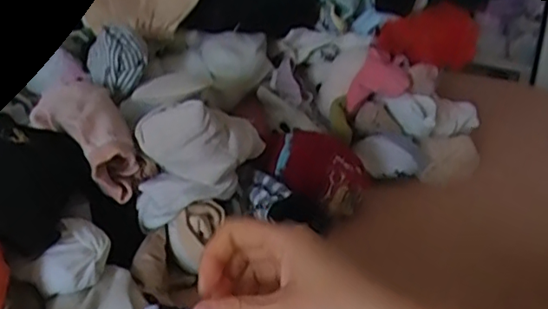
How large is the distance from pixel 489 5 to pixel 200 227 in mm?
1071

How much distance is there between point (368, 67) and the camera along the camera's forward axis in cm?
56.9

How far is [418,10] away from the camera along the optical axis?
0.66 metres

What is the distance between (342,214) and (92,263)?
21.0 centimetres

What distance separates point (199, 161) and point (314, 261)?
12.7 cm

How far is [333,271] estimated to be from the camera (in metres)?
0.31

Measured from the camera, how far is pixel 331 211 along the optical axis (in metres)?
0.49

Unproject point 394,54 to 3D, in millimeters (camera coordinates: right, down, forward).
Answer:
(128, -106, 612)

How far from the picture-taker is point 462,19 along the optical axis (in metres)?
0.61

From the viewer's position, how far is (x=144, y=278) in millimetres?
401

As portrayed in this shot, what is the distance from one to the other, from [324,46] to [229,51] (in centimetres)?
11.7

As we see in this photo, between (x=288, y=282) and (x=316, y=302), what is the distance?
0.065ft

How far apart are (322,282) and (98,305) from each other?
6.15 inches

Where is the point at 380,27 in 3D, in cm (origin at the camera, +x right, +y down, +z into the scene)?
(10.9, -13.0, 59.3)

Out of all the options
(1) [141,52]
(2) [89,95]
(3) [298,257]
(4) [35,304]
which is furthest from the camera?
(1) [141,52]

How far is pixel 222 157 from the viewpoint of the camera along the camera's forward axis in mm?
416

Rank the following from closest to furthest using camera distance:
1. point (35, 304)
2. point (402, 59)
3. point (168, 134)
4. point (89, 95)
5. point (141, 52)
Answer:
point (35, 304) < point (168, 134) < point (89, 95) < point (141, 52) < point (402, 59)

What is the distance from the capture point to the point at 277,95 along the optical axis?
54.2 cm

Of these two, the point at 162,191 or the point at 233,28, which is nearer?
the point at 162,191

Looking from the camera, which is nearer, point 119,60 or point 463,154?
point 119,60

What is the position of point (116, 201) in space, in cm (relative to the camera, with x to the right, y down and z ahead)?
(-11.3, 3.4, 41.4)

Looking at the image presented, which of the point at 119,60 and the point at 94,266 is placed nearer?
the point at 94,266

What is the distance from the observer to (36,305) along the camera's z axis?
356 millimetres
